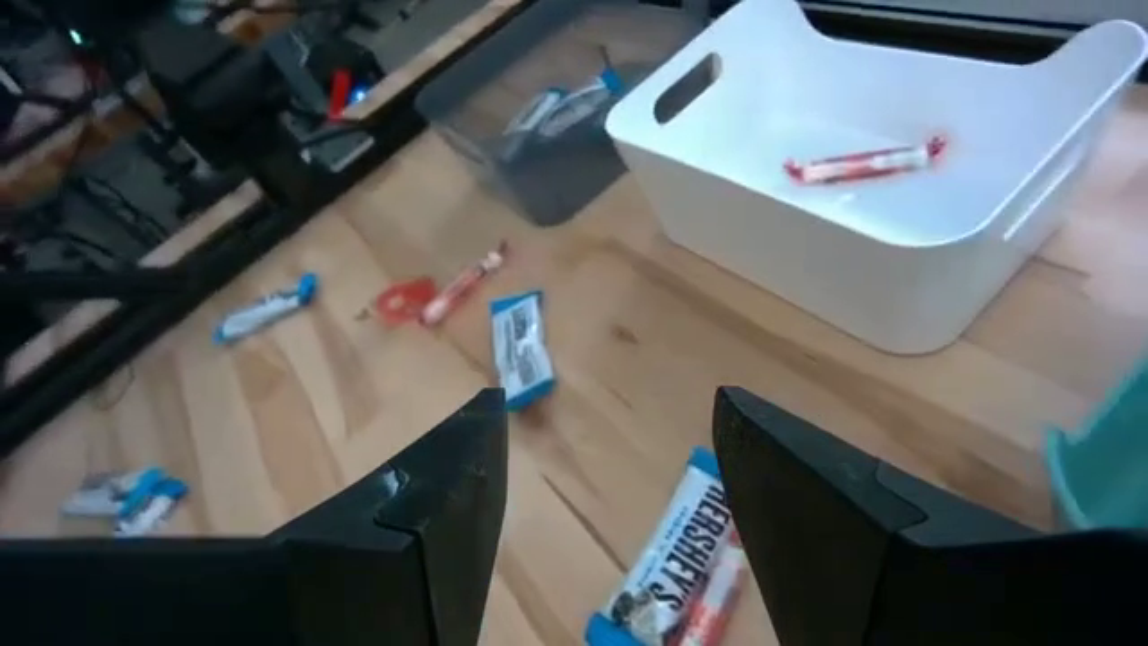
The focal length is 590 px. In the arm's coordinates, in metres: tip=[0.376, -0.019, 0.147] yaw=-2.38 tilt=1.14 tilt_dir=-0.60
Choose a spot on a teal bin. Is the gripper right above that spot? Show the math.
Teal bin: at (1098, 458)
Going straight down, the gripper lands at: (770, 628)
Gap right in the picture ~ 0.112 m
Gap up in the picture ~ 0.030 m
Picture right, in the arm's axes = (cos(yaw), sin(yaw)) = (cos(-2.38), sin(-2.38)) = (-0.724, -0.690)
Picture up, in the arm's axes = (-sin(yaw), cos(yaw)) = (0.690, -0.724)
Move = gap right * picture right + gap up * picture up = 0.112 * (-0.724, -0.690) + 0.030 * (0.690, -0.724) = (-0.060, -0.099) m
New position = tip + move = (0.376, -0.019) + (-0.060, -0.099) = (0.316, -0.118) m
Distance to move = sqrt((-0.060)**2 + (-0.099)**2) = 0.116 m
Lined up (within 0.02 m)? 0.116 >= 0.02, so no
